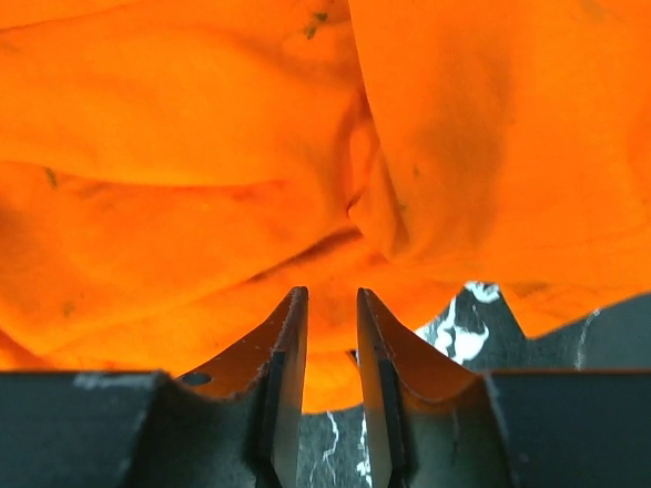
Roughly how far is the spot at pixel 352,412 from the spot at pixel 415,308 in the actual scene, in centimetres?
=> ~7.3 centimetres
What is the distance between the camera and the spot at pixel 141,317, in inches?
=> ~7.5 inches
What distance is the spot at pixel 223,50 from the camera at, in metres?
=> ~0.173 metres
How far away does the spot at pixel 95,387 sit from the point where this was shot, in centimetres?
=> ~3.4 centimetres
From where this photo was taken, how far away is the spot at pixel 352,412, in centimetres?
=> ~22.4 centimetres
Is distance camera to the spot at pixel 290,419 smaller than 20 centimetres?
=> yes
